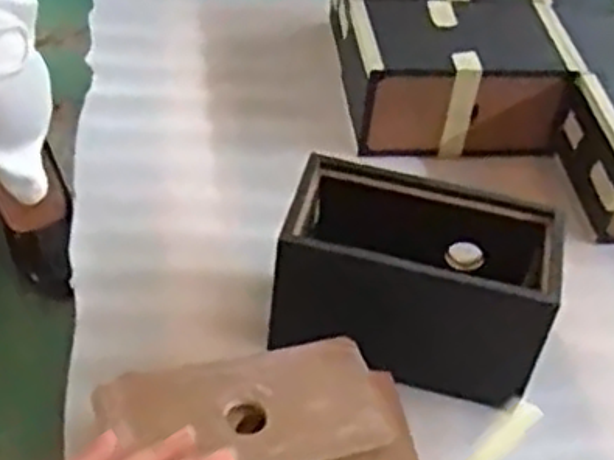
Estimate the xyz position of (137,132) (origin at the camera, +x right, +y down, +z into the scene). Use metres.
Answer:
(-0.178, -0.102, 0.993)

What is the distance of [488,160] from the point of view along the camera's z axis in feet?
3.422

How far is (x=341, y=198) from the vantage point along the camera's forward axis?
2.649 feet

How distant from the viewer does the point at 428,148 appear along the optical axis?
1026 mm

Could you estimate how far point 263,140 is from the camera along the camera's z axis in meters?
1.035

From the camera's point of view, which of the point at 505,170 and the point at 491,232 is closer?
the point at 491,232

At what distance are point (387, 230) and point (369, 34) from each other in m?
0.274

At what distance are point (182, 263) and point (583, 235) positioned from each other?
410mm

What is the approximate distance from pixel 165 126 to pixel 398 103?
248 millimetres

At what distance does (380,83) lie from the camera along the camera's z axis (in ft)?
3.137

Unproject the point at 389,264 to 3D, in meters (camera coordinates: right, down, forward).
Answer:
(0.061, 0.026, 0.703)

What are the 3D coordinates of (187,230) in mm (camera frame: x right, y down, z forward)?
(-115, 1, 908)

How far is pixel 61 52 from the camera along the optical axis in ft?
4.585

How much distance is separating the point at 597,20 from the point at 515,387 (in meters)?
0.483

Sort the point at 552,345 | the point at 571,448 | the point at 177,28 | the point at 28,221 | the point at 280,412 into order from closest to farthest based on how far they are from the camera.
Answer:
the point at 280,412 < the point at 571,448 < the point at 552,345 < the point at 28,221 < the point at 177,28

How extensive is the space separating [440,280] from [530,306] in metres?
0.068

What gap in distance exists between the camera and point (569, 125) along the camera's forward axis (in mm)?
1017

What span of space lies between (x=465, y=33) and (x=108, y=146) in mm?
396

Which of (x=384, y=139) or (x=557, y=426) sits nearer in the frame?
(x=557, y=426)

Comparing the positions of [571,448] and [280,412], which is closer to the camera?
[280,412]

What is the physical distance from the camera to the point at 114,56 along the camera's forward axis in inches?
42.84

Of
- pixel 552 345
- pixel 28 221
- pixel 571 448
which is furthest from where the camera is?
pixel 28 221

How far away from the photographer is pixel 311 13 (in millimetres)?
1271
